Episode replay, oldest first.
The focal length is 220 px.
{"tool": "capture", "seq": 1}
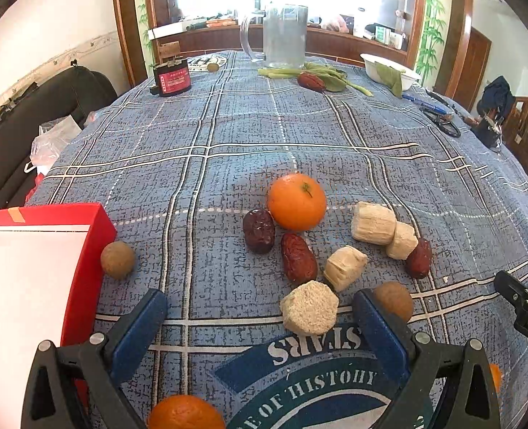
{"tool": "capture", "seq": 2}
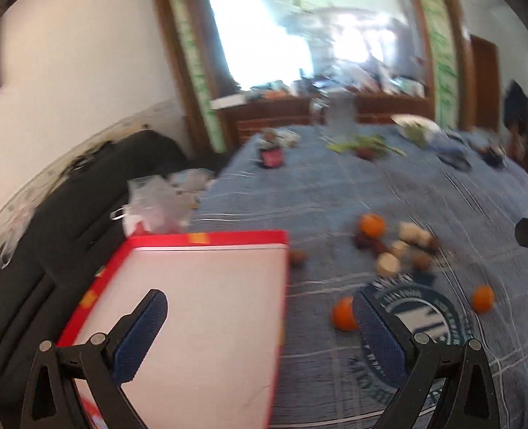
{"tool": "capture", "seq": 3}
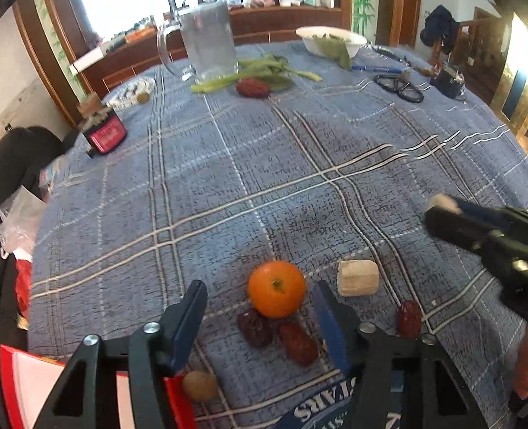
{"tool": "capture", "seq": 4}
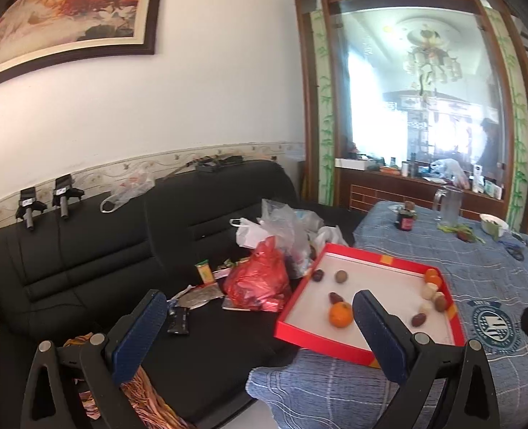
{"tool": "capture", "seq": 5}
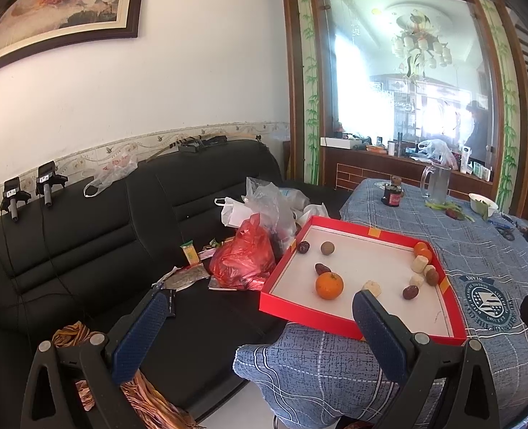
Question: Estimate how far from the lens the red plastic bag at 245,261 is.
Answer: Around 70.9 cm.

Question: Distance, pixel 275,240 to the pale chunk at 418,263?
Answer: That's roughly 62.3 cm.

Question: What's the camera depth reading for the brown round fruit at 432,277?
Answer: 27.1 cm from the camera.

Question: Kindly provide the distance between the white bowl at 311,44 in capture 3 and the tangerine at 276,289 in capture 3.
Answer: It comes to 44.9 cm.

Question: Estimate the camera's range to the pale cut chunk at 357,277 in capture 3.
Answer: It's 12.2 cm away.

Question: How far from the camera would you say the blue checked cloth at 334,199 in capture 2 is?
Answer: The blue checked cloth at 334,199 in capture 2 sits about 35.6 cm away.

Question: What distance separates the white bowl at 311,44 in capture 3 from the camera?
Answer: Maybe 34.1 cm.

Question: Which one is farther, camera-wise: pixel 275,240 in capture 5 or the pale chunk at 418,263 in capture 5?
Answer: Pixel 275,240 in capture 5 is the farther one.

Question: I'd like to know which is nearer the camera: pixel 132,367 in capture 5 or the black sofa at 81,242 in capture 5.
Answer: The nearer one is pixel 132,367 in capture 5.

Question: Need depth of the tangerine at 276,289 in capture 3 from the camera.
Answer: Approximately 11.7 cm.

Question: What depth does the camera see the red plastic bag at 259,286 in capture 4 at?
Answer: 70.7 cm, roughly.

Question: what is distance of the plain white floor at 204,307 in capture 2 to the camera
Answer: Looks like 22.1 cm.

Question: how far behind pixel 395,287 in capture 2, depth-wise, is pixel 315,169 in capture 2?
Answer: About 26.0 cm.

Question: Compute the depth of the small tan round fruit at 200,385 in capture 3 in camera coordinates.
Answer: It's roughly 9.8 cm from the lens.

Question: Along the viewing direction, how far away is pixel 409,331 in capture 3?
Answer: It's roughly 10.6 cm from the lens.

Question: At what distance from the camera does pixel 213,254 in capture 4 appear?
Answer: 99.5 cm from the camera.

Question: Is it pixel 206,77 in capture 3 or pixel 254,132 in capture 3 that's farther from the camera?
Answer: The more distant is pixel 206,77 in capture 3.

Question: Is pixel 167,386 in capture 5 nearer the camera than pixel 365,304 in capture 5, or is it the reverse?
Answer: That would be pixel 365,304 in capture 5.

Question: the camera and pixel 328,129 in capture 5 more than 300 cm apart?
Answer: Nope

